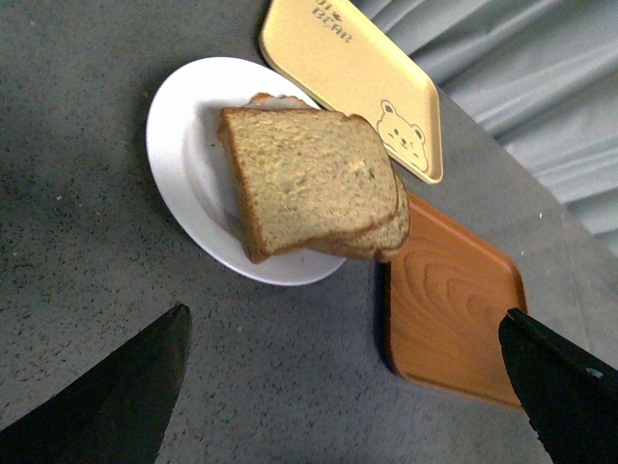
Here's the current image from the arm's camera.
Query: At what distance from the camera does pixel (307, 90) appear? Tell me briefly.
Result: Along the camera's viewing axis, pixel (307, 90) is 0.419 metres out.
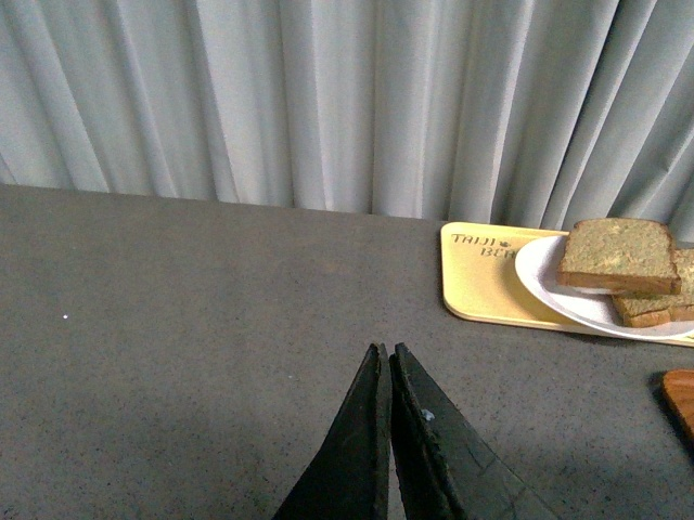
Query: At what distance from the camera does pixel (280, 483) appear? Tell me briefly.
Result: Along the camera's viewing axis, pixel (280, 483) is 0.320 metres out.
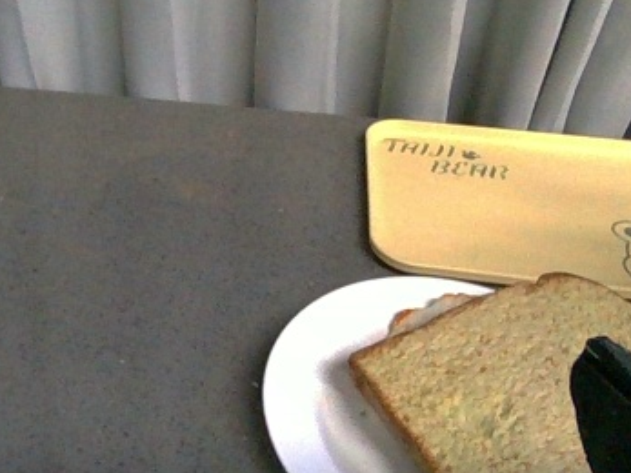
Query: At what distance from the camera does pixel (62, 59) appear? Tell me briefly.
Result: Along the camera's viewing axis, pixel (62, 59) is 0.685 metres out.
